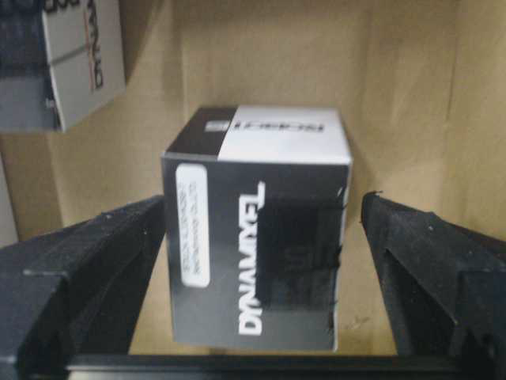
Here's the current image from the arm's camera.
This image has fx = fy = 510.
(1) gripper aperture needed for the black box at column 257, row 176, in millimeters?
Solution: Just about 46 mm.
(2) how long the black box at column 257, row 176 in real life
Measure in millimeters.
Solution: Roughly 77 mm at its longest.
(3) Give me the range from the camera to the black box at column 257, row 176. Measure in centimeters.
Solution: Depth: 12.8 cm.
